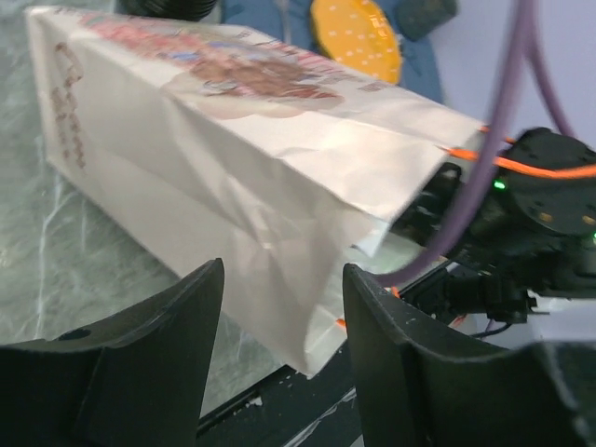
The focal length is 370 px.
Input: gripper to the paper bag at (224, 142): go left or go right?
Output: left
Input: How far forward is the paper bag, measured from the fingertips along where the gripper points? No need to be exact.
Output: 6 centimetres
